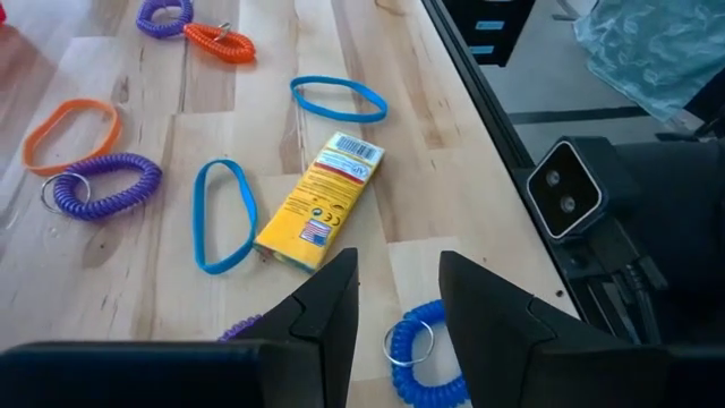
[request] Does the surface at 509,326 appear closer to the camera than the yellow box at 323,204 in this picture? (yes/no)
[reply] Yes.
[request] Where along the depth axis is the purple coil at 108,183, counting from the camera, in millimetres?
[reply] 219 mm.
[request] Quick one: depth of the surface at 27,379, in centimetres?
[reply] 3.6 cm.
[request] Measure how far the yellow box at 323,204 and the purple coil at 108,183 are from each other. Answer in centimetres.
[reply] 13.3 cm.
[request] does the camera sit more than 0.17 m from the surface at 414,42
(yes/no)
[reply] Yes.
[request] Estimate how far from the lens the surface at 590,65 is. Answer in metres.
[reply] 1.911 m.
